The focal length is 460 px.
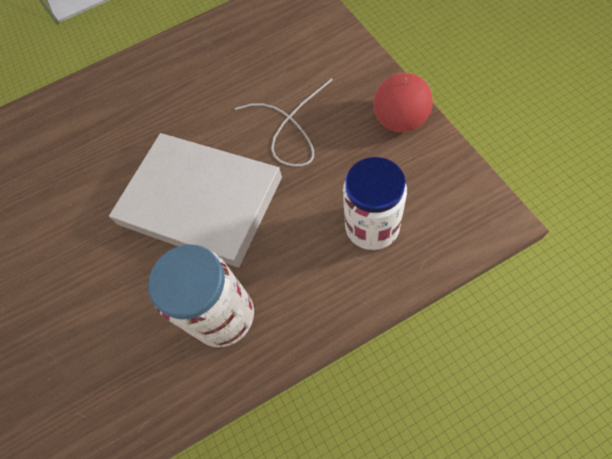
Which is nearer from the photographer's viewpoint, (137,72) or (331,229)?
(331,229)

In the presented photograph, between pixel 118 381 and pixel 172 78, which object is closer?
pixel 118 381

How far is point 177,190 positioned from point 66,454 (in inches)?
13.67

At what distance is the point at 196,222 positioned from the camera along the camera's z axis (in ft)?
2.000

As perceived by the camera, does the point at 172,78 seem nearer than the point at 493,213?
No

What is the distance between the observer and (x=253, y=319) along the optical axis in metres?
0.575

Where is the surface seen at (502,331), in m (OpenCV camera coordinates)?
(0.575, 0.299, 1.334)

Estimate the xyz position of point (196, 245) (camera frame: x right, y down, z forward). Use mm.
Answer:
(-112, 17, 464)

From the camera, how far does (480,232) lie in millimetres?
592

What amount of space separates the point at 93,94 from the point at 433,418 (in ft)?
3.743

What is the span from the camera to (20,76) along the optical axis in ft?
6.546

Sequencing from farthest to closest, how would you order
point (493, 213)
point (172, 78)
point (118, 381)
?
point (172, 78), point (493, 213), point (118, 381)

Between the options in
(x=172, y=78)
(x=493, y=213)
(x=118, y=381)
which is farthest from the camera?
(x=172, y=78)

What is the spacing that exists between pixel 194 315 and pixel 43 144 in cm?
48.2

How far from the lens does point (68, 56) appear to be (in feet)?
6.617

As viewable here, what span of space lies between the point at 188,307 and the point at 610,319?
134.0 centimetres

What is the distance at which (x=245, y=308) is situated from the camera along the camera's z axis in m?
0.529

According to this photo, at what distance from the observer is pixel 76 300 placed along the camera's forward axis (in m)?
0.611

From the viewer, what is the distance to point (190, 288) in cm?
44.5

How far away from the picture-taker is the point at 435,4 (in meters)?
1.919

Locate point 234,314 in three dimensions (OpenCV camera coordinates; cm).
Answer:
(-7.8, 9.3, 49.8)

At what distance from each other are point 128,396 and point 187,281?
8.14 inches

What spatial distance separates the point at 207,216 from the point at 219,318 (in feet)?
0.602
